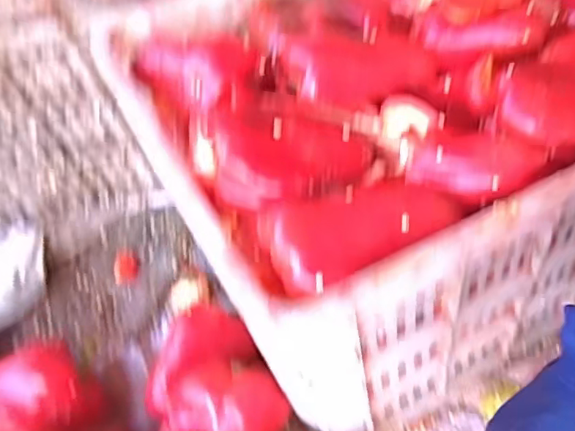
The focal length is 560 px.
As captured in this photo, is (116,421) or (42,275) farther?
(42,275)

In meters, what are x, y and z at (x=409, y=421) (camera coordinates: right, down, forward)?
(0.122, 0.206, 0.529)

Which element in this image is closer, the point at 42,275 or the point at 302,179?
the point at 302,179

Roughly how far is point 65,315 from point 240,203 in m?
0.40

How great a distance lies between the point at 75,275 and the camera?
0.75m

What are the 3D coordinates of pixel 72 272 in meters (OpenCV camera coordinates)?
(-0.251, 0.076, 0.753)

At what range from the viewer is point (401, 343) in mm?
413

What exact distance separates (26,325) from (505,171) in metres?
0.58

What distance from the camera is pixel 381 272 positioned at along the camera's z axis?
32.2cm

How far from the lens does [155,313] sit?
677mm

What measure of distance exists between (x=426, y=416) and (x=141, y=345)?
1.048ft

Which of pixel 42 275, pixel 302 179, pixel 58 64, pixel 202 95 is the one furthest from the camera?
pixel 42 275

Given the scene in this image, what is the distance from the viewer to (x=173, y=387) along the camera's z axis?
52.9 cm

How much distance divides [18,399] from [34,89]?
12.55 inches

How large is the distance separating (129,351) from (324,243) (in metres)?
0.39

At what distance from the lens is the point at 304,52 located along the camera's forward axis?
1.474ft

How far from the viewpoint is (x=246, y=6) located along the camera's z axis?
0.56 m

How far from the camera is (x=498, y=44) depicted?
0.45 metres

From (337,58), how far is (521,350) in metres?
0.35

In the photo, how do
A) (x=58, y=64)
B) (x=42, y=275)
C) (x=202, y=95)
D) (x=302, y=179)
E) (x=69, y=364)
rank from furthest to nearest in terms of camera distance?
(x=42, y=275) > (x=58, y=64) > (x=69, y=364) > (x=202, y=95) > (x=302, y=179)

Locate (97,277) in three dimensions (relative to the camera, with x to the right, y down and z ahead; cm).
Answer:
(-21.2, 7.8, 71.6)

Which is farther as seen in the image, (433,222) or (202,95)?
(202,95)

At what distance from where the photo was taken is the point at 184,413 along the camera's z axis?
0.48 metres
